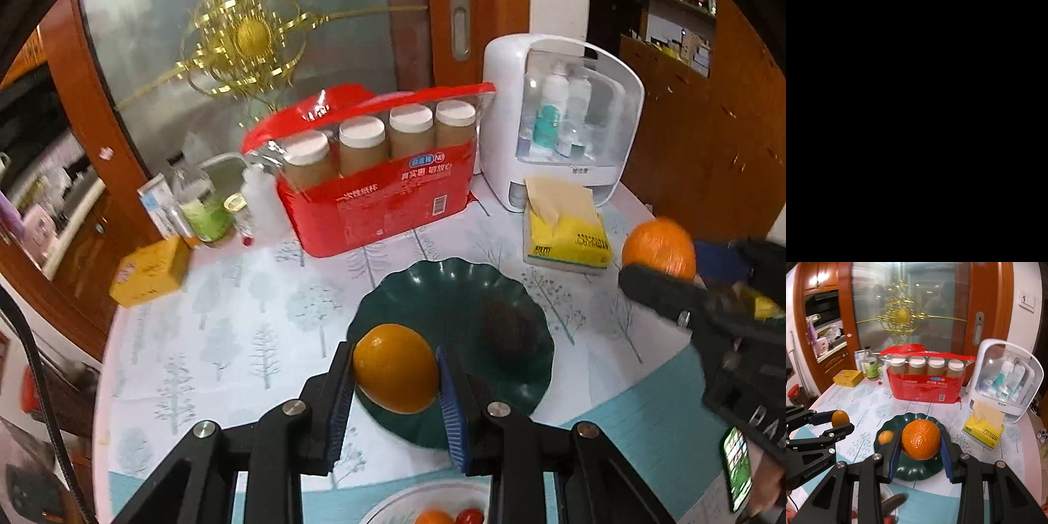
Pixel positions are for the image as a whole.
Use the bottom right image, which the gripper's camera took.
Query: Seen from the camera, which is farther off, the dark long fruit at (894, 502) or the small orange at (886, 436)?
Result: small orange
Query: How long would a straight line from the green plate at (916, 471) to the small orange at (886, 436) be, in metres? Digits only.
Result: 0.134
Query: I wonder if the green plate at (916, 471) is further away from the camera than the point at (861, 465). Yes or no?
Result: yes
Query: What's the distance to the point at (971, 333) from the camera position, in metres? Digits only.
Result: 0.456
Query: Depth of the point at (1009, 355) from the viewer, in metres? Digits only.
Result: 0.354
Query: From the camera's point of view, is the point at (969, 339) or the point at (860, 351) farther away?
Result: point at (860, 351)
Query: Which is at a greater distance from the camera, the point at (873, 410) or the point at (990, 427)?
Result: point at (873, 410)
